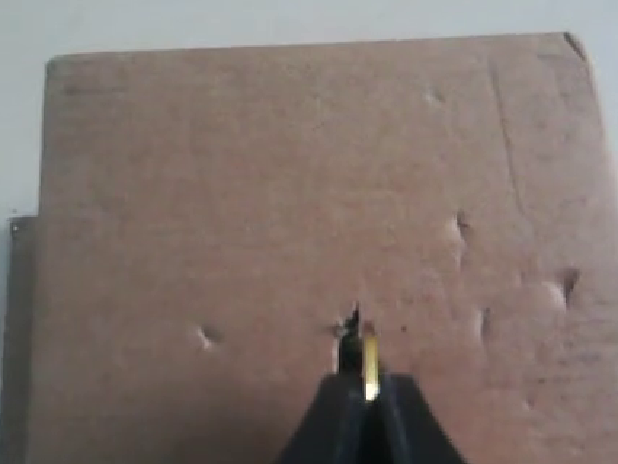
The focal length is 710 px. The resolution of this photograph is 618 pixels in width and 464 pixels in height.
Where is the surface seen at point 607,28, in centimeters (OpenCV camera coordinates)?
(12.7, -8.7, 29.7)

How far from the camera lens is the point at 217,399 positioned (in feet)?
0.51

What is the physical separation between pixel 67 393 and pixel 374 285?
6.9cm

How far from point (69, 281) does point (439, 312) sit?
0.08 meters

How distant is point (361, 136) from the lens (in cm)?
17.0

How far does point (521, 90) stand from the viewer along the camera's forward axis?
0.17m

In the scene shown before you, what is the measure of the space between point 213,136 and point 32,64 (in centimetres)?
16.5

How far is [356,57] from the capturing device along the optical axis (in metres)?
0.18

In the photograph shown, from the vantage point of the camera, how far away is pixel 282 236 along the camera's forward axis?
0.537 feet

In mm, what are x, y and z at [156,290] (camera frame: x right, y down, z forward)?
(-33, 13, 161)

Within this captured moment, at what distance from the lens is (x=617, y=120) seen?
0.28 meters

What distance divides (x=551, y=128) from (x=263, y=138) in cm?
6.9

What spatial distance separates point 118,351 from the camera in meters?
0.16

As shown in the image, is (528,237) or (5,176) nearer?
(528,237)

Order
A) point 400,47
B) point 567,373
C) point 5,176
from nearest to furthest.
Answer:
point 567,373, point 400,47, point 5,176

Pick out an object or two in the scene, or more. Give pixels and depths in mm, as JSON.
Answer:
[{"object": "box", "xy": [269, 181], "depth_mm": 168}]

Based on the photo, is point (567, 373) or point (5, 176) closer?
point (567, 373)

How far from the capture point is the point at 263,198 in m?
0.17
